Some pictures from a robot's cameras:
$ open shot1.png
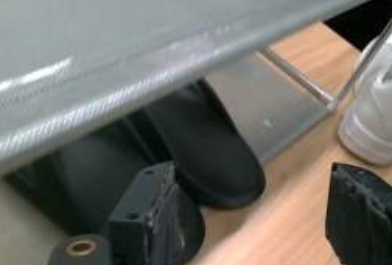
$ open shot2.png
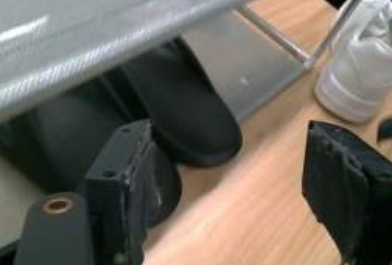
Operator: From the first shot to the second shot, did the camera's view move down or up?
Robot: down
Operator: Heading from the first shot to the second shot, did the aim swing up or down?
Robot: down
